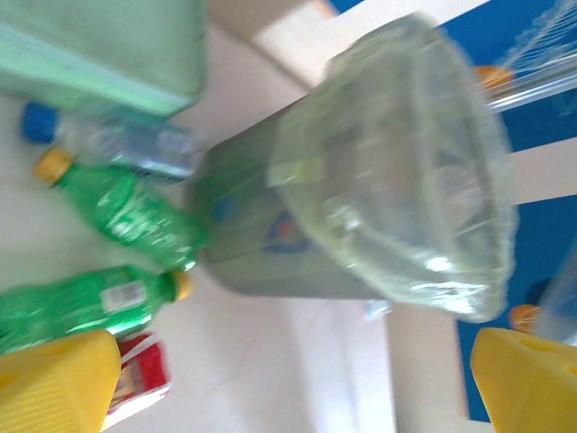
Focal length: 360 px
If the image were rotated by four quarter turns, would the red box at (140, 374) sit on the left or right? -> Left
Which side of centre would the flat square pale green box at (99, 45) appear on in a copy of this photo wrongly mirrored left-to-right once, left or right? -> Right
